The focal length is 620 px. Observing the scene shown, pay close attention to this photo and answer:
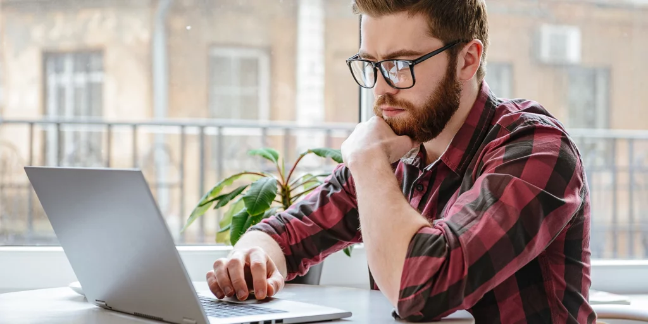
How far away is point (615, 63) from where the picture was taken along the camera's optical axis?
12.8 feet

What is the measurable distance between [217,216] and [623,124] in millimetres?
2792

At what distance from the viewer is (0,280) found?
77.7 inches

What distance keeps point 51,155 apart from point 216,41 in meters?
1.50

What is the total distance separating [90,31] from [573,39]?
11.4ft

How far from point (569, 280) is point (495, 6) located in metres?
3.17

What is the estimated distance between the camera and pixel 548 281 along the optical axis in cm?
104

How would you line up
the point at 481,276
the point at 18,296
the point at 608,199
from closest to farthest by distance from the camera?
the point at 481,276
the point at 18,296
the point at 608,199

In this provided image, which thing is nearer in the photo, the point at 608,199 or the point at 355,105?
the point at 355,105

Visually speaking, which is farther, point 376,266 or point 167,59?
point 167,59

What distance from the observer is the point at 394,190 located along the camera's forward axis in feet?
3.40

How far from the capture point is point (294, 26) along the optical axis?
480cm

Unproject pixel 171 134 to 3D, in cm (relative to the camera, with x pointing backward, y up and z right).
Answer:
(-432, 19, -107)

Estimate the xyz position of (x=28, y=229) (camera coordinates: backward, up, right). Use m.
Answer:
(-3.11, -0.34, -1.49)

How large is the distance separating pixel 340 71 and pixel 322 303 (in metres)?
3.85

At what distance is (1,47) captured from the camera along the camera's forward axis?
128 inches

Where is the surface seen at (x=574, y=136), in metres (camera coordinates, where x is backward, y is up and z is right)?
(-3.80, 0.16, 1.55)

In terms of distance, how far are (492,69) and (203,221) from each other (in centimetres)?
243

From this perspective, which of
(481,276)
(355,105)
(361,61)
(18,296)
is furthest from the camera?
(355,105)

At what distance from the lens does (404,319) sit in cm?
92

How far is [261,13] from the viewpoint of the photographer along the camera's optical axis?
189 inches

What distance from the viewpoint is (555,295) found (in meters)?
1.04

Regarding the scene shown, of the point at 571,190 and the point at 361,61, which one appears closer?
the point at 571,190
